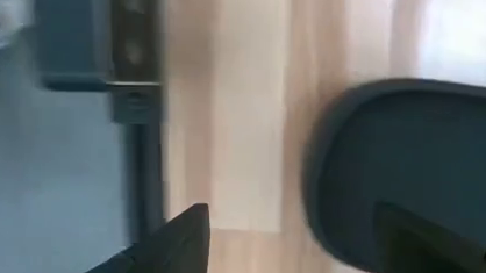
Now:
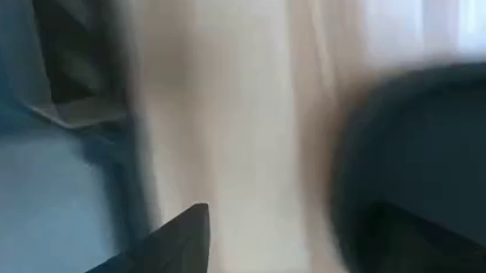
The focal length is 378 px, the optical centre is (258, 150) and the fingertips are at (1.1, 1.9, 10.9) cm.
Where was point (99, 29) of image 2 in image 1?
[147, 18]
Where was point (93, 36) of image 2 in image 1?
[143, 21]
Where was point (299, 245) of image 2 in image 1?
[276, 212]
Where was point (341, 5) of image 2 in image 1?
[330, 25]
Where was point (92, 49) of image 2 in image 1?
[140, 33]
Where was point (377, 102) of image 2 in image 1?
[350, 101]
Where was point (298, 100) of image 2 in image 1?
[287, 93]
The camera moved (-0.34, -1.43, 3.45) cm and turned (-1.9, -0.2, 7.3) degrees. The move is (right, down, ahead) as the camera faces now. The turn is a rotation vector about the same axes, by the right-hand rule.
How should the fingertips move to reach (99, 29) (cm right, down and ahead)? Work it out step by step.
Match in image 1: (147, 18)
Lens distortion: small
With the camera's turn undone = (147, 18) rotated by (1.9, 0.2, -7.3) degrees = (130, 19)
Shift in x = 130 − 99 = 31 px
Pixels from centre = 130 − 258 = -128 px
Depth = (focal length × move right − pixels from centre × move ahead) / shift = (378 × (-0.34) − (-128) × 3.45) / 31 = (-128.52 − (-441.6)) / 31 = 313.08 / 31 = 10.1 cm
Right of the camera = (x − centre x) × depth / focal length = (99 − 258) × 10.1 / 378 = -4.2 cm
Down from the camera = (y − centre y) × depth / focal length = (29 − 150) × 10.1 / 378 = -3.2 cm
Offset = (right, down, depth) − fingertips = (-4.2, -3.2, 10.1) − (1.1, 1.9, 10.9) = (-5.3, -5.1, -0.8) cm
Would closing now pinch that exact spot? no
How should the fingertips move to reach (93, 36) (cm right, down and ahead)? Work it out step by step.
Match in image 1: (143, 21)
Lens distortion: small
With the camera's turn undone = (143, 21) rotated by (1.9, 0.2, -7.3) degrees = (127, 23)
Shift in x = 127 − 93 = 34 px
Pixels from centre = 127 − 258 = -131 px
Depth = (focal length × move right − pixels from centre × move ahead) / shift = (378 × (-0.34) − (-131) × 3.45) / 34 = (-128.52 − (-451.95)) / 34 = 323.43 / 34 = 9.5 cm
Right of the camera = (x − centre x) × depth / focal length = (93 − 258) × 9.5 / 378 = -4.1 cm
Down from the camera = (y − centre y) × depth / focal length = (36 − 150) × 9.5 / 378 = -2.9 cm
Offset = (right, down, depth) − fingertips = (-4.1, -2.9, 9.5) − (1.1, 1.9, 10.9) = (-5.2, -4.8, -1.4) cm
Would closing now pinch that exact spot? no
